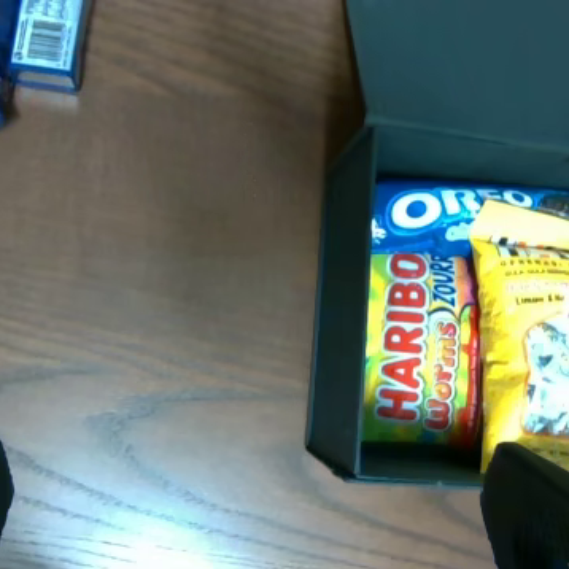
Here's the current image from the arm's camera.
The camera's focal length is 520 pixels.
* **approach-axis distance from the fingertips to the blue Oreo packet seen at 423,209:** 22.1 cm
* **the yellow candy packet seen at 553,264 left-right offset relative to the gripper:** 18.1 cm right
* **the blue Oreo packet seen at 423,209 left/right from fingers:** 10.6 cm right
* **end effector to the yellow candy packet seen at 553,264 axial:** 20.3 cm
